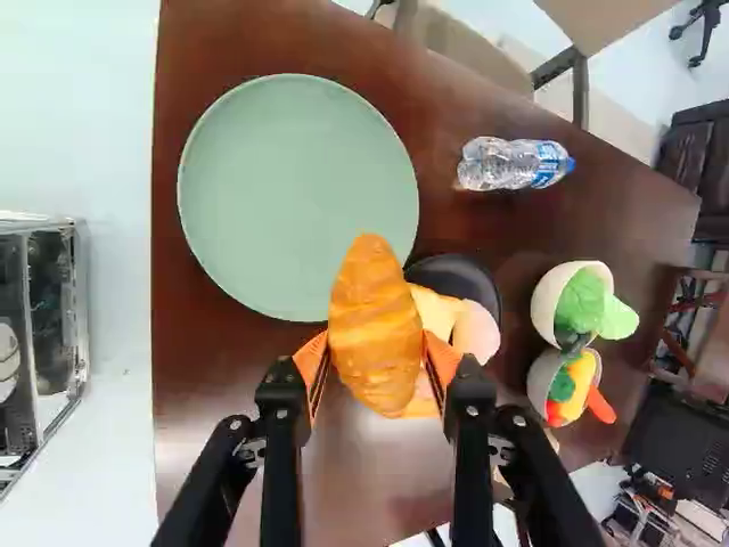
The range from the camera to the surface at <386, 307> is 16.6cm.
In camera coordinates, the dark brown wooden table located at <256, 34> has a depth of 25.1cm.
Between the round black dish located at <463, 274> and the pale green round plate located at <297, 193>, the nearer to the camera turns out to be the pale green round plate.
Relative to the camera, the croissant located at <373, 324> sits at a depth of 16.6cm.
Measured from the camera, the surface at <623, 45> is 136.4cm away.
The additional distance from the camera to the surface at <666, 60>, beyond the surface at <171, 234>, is 126.1cm.
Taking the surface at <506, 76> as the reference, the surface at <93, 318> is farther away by 18.6cm.
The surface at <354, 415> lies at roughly 40.7cm from the camera.
